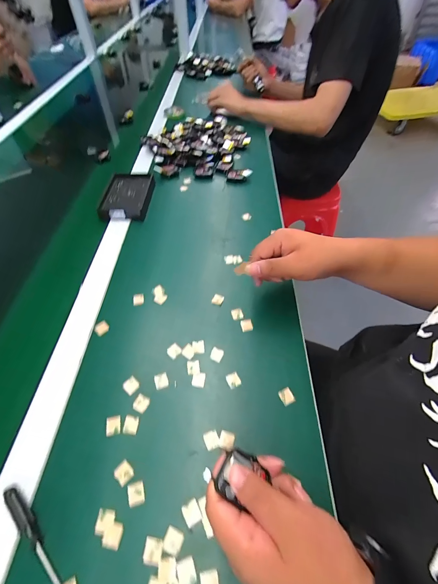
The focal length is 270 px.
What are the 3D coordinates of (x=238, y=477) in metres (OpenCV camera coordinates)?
(0.016, 0.153, 0.224)

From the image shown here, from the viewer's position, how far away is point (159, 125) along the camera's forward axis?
852mm

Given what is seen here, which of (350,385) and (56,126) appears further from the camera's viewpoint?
(56,126)

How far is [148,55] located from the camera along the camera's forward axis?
1.45 metres

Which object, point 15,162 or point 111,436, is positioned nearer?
point 111,436

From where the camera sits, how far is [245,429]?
12.16 inches

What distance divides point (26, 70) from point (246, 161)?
100.9cm

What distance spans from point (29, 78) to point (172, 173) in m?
0.90

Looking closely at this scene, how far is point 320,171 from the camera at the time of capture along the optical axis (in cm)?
100.7

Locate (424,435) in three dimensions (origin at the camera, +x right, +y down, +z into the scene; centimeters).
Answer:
(17.4, 12.1, 23.0)

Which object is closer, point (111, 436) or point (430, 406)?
point (430, 406)

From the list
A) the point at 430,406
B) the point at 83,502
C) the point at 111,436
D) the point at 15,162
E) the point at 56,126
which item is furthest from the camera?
the point at 56,126

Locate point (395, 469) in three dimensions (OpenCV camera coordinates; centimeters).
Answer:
(15.5, 15.5, 23.8)

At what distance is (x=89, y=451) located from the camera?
0.29m

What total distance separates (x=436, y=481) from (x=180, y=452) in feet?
0.75

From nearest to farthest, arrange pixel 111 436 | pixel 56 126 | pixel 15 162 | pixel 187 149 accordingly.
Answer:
pixel 111 436 → pixel 187 149 → pixel 15 162 → pixel 56 126

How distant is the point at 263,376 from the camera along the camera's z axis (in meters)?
0.35

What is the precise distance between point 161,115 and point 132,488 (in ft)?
3.09

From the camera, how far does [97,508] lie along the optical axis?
0.868 feet

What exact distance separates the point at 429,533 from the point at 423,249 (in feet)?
1.00

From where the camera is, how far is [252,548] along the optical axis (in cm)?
19.4

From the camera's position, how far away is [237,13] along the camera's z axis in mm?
2026

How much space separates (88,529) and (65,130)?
1582 millimetres
